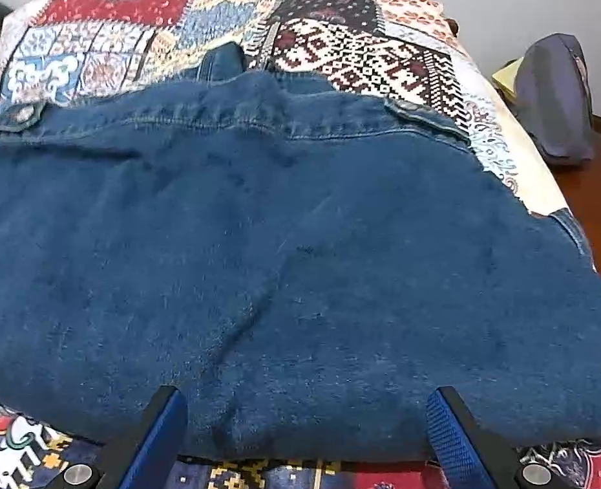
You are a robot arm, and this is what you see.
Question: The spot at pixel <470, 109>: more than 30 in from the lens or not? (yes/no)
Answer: no

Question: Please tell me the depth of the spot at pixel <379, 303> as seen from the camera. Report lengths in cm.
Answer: I'd say 18.2 cm.

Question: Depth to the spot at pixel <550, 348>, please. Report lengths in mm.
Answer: The depth is 154 mm.

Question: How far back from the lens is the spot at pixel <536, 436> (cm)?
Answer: Estimated at 13.4 cm.

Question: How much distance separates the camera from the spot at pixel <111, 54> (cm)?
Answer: The depth is 45.9 cm.

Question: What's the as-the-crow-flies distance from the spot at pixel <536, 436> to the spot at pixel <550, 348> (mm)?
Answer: Just about 42 mm.

